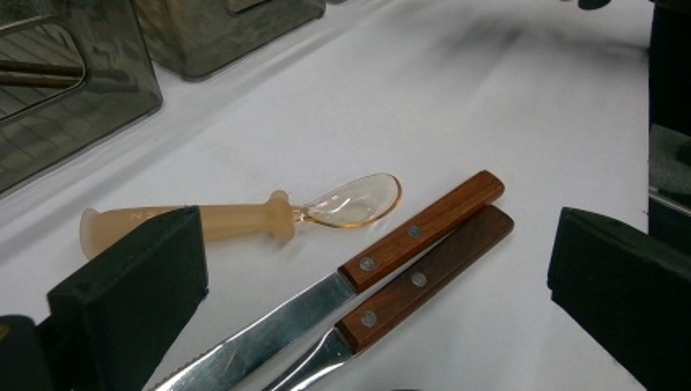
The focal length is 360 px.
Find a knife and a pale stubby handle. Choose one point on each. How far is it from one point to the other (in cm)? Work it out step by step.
Knife: at (382, 311), depth: about 13.1 cm
Pale stubby handle: at (228, 220), depth: about 14.7 cm
Gap across the image: about 7.0 cm
Depth gap = 14.7 - 13.1 = 1.6 cm
Straight-line distance = sqrt(gap across the image^2 + depth gap^2) = sqrt(7.0^2 + 1.6^2) = 7.2 cm
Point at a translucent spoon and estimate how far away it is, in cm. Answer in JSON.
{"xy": [354, 206], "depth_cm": 17.4}
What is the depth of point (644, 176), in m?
0.22
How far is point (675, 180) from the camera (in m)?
1.18
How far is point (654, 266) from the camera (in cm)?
6.3
